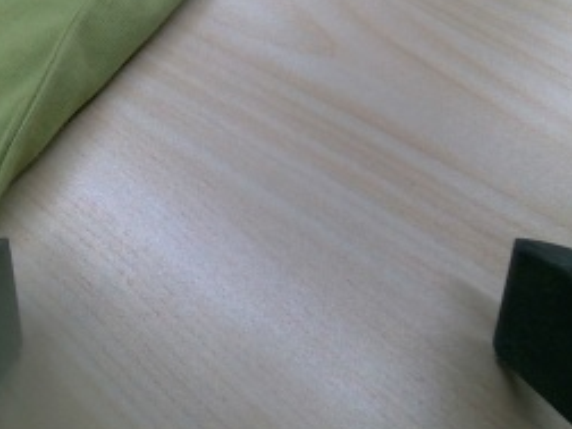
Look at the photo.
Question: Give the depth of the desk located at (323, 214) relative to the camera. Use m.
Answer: about 0.114 metres

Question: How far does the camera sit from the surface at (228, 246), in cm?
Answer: about 10.7 centimetres

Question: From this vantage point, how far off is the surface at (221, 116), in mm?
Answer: about 123 millimetres

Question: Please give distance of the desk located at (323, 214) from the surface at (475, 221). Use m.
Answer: about 0.034 metres

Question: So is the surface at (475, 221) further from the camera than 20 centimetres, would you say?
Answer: no

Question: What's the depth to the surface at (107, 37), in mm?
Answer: about 123 millimetres

